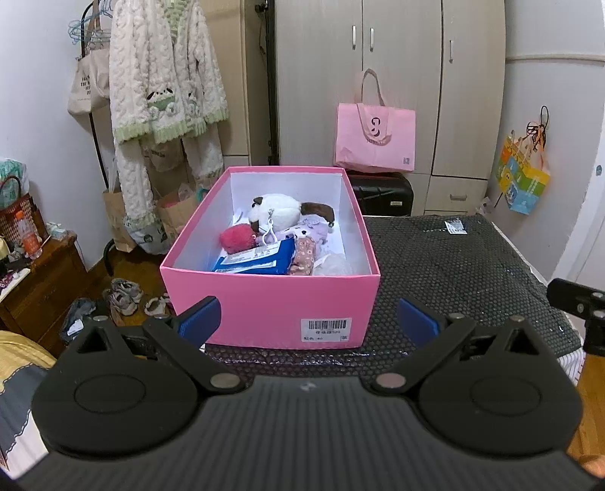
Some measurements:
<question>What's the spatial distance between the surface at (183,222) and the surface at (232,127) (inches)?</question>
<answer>20.0 inches</answer>
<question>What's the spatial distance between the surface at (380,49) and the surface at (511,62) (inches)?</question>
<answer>26.2 inches</answer>
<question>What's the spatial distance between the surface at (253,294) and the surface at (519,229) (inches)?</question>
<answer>46.6 inches</answer>
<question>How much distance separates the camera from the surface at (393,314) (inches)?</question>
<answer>13.2 inches</answer>
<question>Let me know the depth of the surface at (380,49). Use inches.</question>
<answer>36.8 inches</answer>
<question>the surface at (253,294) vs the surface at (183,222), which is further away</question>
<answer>the surface at (183,222)</answer>
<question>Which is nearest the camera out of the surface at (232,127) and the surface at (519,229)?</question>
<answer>the surface at (519,229)</answer>
